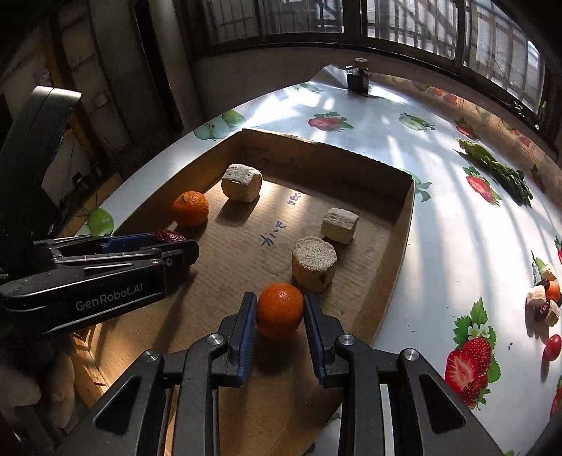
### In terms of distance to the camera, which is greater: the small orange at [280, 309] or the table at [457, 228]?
The table, by depth.

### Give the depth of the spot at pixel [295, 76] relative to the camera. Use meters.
It's 1.046 meters away.

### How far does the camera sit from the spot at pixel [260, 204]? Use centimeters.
Somewhere near 20.0 centimeters.

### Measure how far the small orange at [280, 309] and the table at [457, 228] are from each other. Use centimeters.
I get 19.9 centimeters.

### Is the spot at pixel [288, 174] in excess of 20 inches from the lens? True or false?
false

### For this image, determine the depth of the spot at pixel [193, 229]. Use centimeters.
The depth is 19.1 centimeters.

